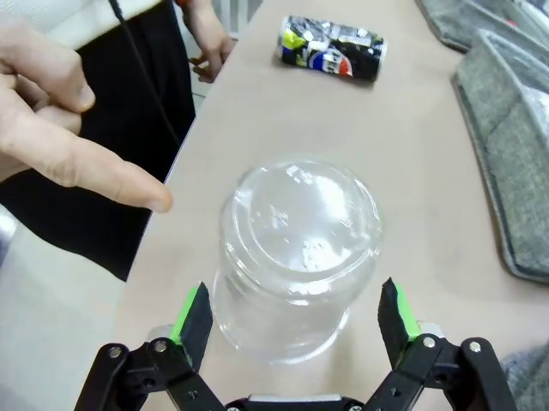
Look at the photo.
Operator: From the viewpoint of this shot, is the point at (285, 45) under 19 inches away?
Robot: Yes.
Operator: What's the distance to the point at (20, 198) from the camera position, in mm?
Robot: Maybe 239 millimetres.
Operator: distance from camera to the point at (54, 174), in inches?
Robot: 4.1 inches or so.
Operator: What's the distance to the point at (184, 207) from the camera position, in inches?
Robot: 8.6 inches from the camera.
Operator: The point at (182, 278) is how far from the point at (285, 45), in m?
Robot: My estimate is 0.243 metres.
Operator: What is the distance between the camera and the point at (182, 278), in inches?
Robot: It's about 7.6 inches away.
